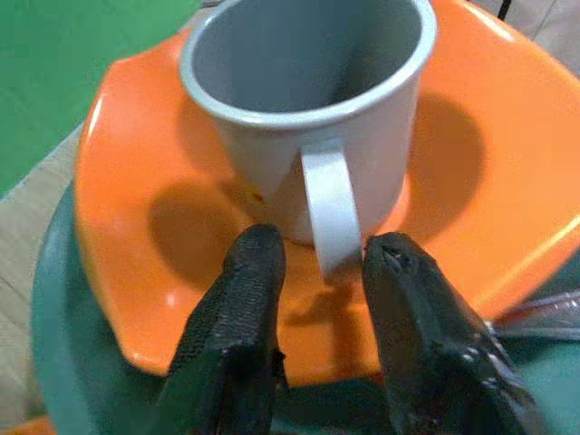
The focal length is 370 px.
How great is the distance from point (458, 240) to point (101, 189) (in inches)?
5.45

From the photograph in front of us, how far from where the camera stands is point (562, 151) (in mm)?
119

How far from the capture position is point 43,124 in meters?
0.242

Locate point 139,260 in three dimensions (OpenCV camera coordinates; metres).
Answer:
(-0.059, 0.016, 0.140)

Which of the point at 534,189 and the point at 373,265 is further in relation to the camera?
the point at 534,189

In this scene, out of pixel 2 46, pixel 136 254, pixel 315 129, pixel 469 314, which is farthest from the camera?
pixel 2 46

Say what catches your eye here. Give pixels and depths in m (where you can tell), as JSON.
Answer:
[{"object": "grey metal mug", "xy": [304, 108]}, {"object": "glossy orange bowl", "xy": [480, 182], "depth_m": 0.134}]

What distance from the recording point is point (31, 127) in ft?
0.777

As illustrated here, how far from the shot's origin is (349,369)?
101 mm

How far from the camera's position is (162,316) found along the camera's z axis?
126mm

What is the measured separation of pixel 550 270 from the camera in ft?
0.346

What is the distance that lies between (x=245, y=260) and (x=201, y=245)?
82 millimetres

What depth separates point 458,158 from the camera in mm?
144

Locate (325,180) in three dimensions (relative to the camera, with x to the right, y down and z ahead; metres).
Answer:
(0.009, -0.010, 0.101)

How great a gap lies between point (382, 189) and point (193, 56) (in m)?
0.081

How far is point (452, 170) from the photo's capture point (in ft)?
0.474

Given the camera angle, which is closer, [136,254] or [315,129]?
[315,129]

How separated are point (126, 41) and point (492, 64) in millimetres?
244
